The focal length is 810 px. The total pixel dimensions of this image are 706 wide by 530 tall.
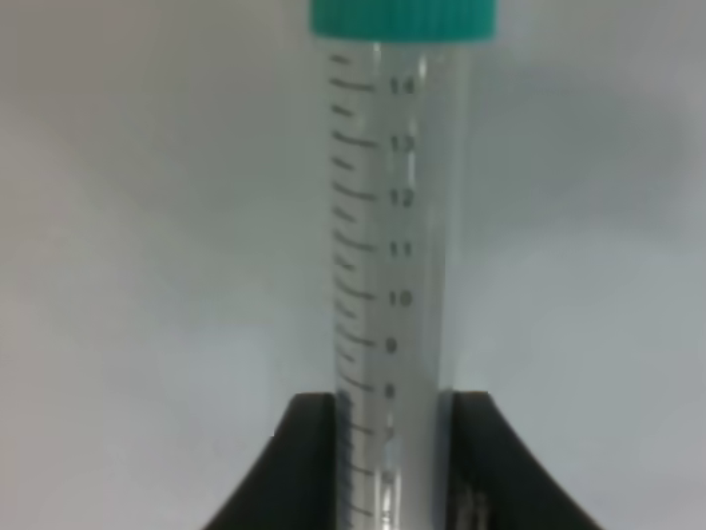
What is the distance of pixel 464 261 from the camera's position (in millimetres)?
150

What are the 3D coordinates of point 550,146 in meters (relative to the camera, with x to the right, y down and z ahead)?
(0.035, -0.021, 0.142)

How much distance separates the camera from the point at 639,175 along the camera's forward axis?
14.4 centimetres

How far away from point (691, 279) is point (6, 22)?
0.128 metres

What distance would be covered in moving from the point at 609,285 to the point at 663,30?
0.153ft

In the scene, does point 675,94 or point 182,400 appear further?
point 182,400

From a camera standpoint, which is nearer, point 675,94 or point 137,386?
point 675,94

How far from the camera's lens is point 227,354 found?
158 mm

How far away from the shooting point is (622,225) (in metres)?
0.148

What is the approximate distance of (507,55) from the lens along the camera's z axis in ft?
0.445

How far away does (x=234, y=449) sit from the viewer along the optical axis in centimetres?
16.6

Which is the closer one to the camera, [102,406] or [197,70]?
[197,70]

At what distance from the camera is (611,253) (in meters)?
0.150

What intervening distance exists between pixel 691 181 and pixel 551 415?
53 mm

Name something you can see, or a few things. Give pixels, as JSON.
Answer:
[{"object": "slender clear plastic test tube", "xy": [393, 256]}]

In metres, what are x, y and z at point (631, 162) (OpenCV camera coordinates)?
(0.049, -0.018, 0.143)

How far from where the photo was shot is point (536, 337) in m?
0.157

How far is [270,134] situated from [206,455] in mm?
68
